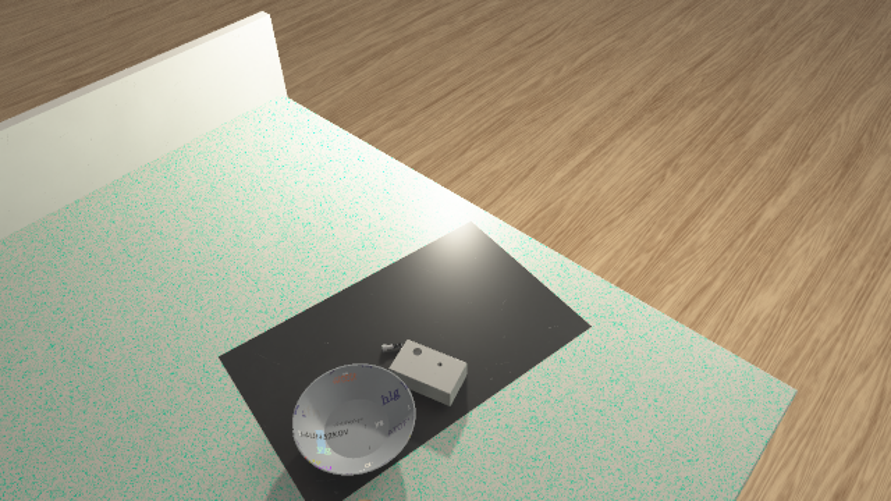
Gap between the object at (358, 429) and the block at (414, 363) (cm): 1.0
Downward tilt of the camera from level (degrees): 46
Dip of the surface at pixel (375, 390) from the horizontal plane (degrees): 38
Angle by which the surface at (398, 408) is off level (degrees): 39
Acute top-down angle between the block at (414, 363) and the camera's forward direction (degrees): 64
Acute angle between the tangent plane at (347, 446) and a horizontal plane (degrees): 0
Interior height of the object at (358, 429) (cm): 2.5
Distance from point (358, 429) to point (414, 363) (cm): 9.3
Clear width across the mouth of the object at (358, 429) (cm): 12.5
